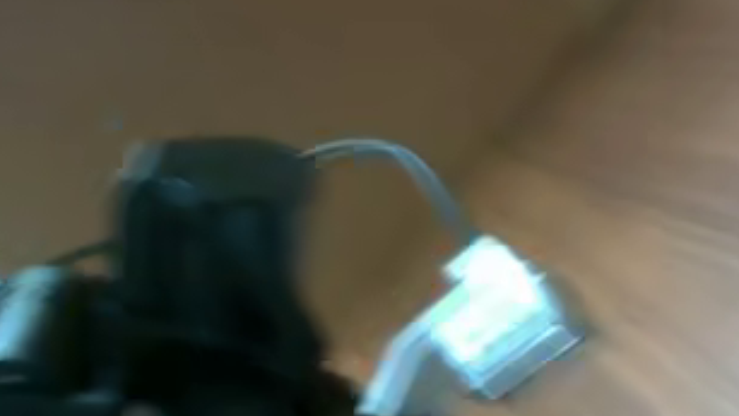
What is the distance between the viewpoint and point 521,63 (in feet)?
3.130

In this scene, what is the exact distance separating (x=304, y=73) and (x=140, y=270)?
25.80 inches

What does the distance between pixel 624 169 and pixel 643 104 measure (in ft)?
0.257

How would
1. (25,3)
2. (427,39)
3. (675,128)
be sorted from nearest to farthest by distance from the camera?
(675,128) → (25,3) → (427,39)

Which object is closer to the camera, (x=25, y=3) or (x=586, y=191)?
(x=586, y=191)

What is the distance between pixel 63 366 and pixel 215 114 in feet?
2.127

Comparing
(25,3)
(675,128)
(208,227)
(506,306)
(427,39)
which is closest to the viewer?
(506,306)

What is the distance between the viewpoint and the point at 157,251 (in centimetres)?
26.6

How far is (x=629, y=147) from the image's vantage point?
0.737 metres

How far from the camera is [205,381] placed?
11.08 inches

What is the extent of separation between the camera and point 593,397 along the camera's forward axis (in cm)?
57.9

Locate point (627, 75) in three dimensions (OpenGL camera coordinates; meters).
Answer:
(0.250, 0.129, -0.816)

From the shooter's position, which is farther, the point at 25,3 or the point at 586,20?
the point at 586,20

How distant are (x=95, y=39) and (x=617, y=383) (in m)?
0.629

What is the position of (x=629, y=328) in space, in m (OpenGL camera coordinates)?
(0.188, -0.089, -0.596)

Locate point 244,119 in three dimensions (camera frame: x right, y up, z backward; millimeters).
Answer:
(-147, 103, -902)

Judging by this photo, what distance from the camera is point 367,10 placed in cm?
89.9

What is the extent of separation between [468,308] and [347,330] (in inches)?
27.60

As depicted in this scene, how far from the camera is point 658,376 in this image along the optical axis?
1.797 ft

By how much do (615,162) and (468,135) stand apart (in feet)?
0.826

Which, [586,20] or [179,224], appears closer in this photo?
[179,224]

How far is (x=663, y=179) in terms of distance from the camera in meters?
0.676

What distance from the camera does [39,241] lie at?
89.0 centimetres
